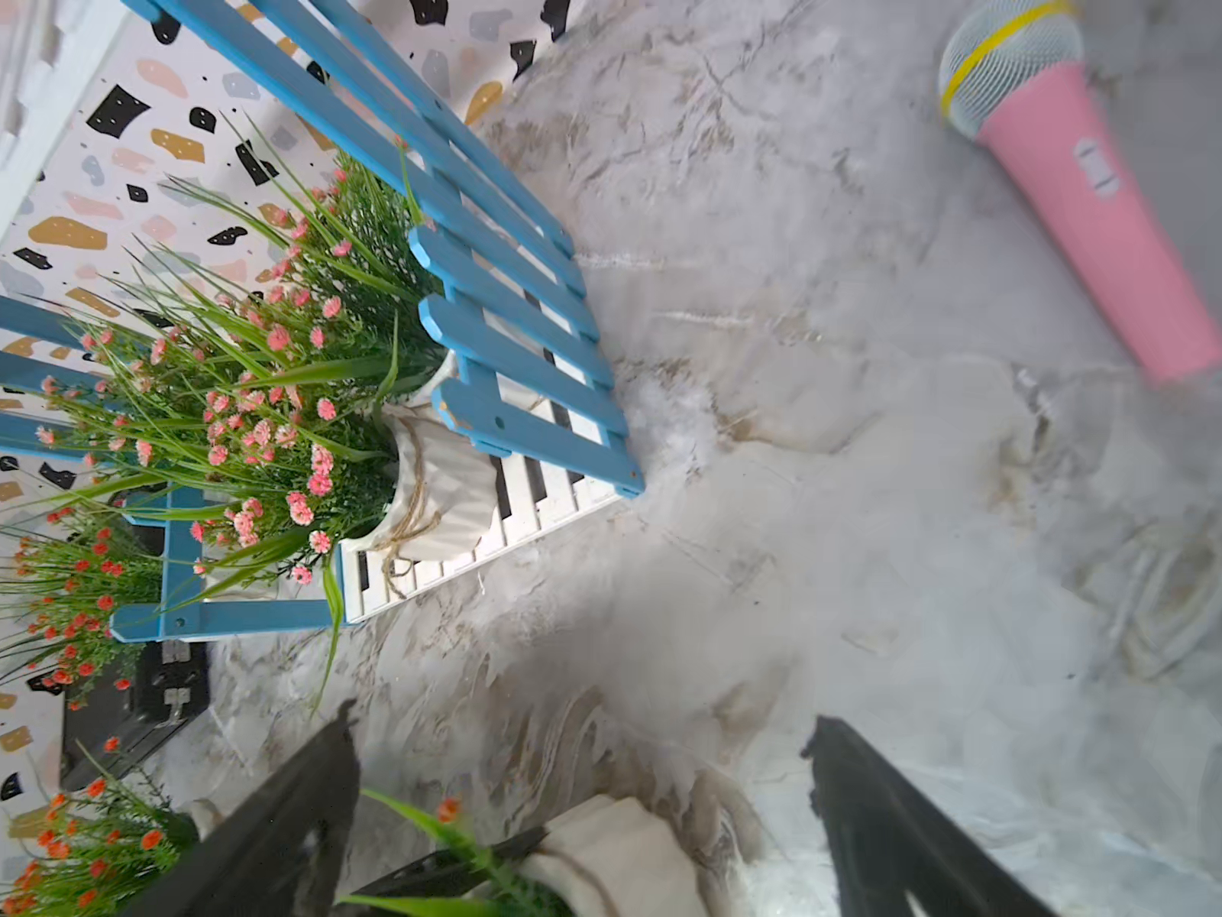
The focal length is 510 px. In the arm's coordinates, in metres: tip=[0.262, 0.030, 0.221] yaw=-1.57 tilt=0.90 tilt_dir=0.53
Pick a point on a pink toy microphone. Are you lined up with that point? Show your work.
Pink toy microphone: pixel (1011, 78)
Going straight down, the gripper lands at: (805, 664)
Gap right in the picture ~ 0.117 m
Gap up in the picture ~ 0.234 m
Picture right, in the arm's axes = (cos(yaw), sin(yaw)) = (cos(-1.57), sin(-1.57)) = (0.001, -1.000)
Picture up, in the arm's axes = (-sin(yaw), cos(yaw)) = (1.000, 0.001)
Move = gap right * picture right + gap up * picture up = 0.117 * (0.001, -1.000) + 0.234 * (1.000, 0.001) = (0.234, -0.117) m
Target = tip + move = (0.262, 0.030) + (0.234, -0.117) = (0.496, -0.087) m
Distance to move = sqrt(0.234**2 + (-0.117)**2) = 0.262 m
Lined up (within 0.02 m)? 0.262 >= 0.02, so no
